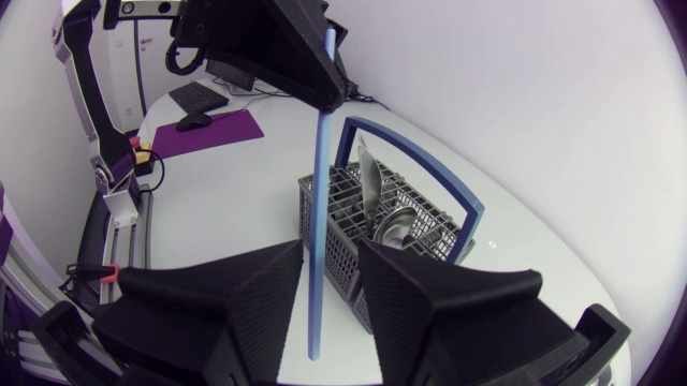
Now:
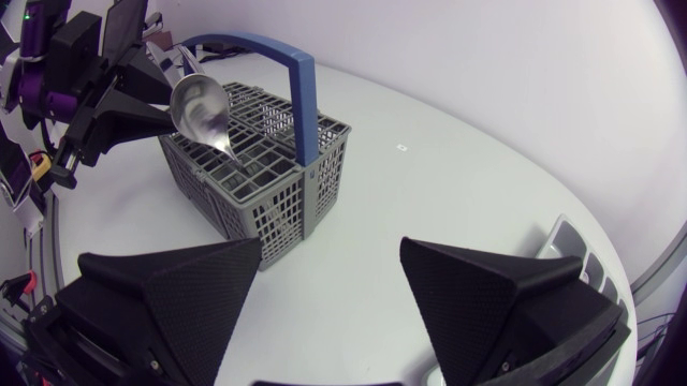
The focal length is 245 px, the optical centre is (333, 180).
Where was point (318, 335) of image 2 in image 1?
out of view
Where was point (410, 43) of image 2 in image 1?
[515, 138]
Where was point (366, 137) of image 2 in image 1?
hidden
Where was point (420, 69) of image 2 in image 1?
[518, 164]
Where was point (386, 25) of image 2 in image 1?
[498, 115]
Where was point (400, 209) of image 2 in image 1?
hidden
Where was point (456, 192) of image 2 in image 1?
hidden
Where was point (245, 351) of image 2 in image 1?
out of view
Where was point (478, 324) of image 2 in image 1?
on the gripper
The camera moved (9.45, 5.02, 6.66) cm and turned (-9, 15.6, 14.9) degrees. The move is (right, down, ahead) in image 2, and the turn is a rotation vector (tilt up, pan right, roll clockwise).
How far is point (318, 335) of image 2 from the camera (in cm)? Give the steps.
Same point in image 1: out of view, so can't triangulate
Depth by eye: about 20.6 cm
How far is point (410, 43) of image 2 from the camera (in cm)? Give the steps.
Same point in image 1: (515, 138)
Lens distortion: too large to triangulate
Depth by eye: about 57.4 cm
